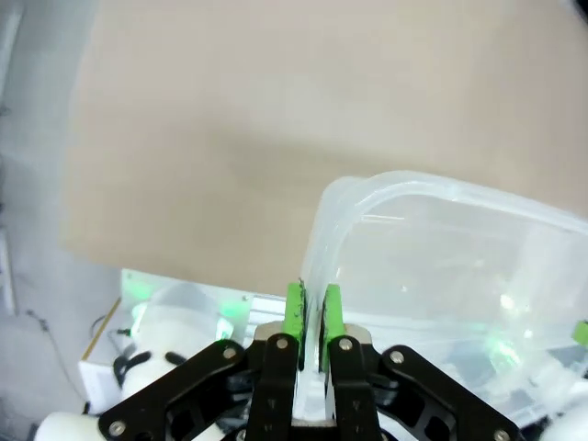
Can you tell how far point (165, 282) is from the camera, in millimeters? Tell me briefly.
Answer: The range from the camera to point (165, 282) is 534 mm.
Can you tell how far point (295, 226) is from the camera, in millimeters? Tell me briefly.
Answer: The range from the camera to point (295, 226) is 410 mm.
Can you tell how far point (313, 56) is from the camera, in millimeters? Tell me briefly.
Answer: The range from the camera to point (313, 56) is 348 mm.
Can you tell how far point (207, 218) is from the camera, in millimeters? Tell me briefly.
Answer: The range from the camera to point (207, 218) is 394 mm.
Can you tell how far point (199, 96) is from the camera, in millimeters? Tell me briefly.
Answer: The range from the camera to point (199, 96) is 349 mm.
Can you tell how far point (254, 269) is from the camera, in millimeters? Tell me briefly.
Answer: The range from the camera to point (254, 269) is 422 mm.
